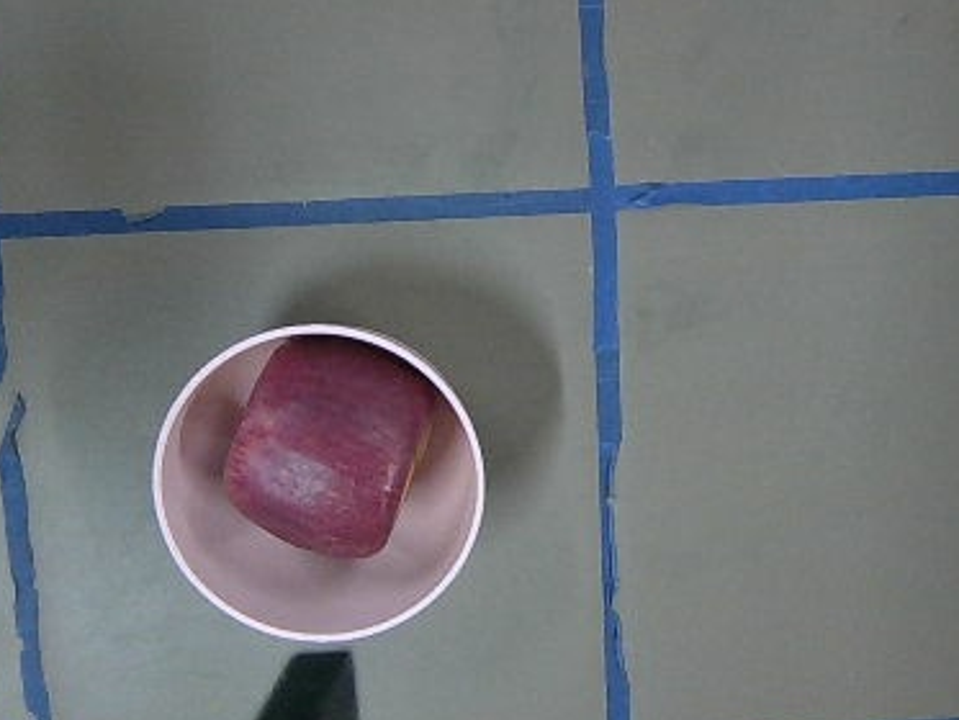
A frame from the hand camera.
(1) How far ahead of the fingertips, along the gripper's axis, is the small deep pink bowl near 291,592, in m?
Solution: Around 0.284 meters.
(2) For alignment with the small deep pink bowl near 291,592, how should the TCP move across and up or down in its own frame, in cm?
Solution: Left: 14.1 centimeters; down: 10.6 centimeters.
